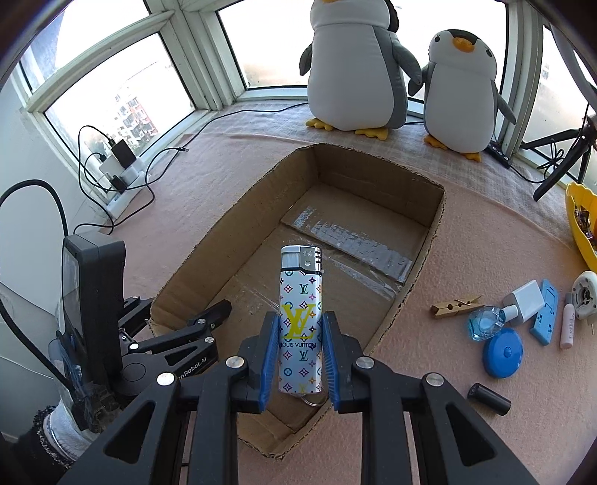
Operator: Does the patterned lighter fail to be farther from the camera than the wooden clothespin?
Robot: Yes.
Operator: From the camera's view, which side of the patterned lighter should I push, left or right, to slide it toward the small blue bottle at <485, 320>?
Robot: Left.
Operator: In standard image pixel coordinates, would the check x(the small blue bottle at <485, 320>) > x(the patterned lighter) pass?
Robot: Yes.
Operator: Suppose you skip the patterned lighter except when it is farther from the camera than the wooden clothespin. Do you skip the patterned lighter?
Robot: Yes.
